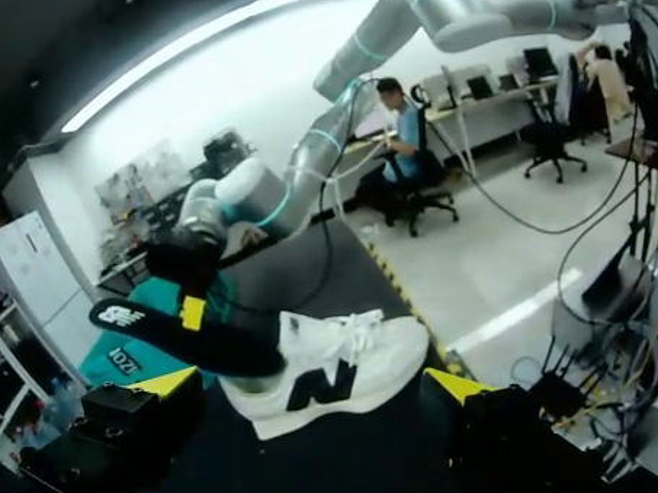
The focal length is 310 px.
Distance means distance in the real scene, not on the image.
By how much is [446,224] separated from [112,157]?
12.066ft

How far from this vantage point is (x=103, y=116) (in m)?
2.697

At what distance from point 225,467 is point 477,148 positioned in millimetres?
4132

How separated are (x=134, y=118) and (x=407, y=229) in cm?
318.5

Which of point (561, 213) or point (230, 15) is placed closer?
point (561, 213)

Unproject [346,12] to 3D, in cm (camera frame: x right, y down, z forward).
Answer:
(23.0, -260.1, 267.0)

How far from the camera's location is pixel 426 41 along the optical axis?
2907mm

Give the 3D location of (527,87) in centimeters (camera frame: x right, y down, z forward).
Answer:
(233.2, -185.5, 266.0)

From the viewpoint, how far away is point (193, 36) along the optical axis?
225.3 cm

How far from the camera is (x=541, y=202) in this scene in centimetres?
201.4

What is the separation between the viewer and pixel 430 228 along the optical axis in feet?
7.891

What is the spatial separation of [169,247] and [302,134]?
2.998 meters

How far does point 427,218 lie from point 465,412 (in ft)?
8.702

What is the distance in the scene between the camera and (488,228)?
6.721 feet

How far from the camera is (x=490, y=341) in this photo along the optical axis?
1.213 m

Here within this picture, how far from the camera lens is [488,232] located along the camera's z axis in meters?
1.997

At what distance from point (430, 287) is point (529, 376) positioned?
0.931m

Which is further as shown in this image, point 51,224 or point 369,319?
point 51,224

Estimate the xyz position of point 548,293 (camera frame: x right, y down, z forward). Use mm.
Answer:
(1133, 230, 1272)

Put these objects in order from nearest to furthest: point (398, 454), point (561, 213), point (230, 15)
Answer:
point (398, 454)
point (561, 213)
point (230, 15)

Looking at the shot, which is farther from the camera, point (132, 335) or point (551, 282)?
point (551, 282)

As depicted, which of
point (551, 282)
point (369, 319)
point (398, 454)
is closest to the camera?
point (398, 454)

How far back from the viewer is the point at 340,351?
36.6 cm
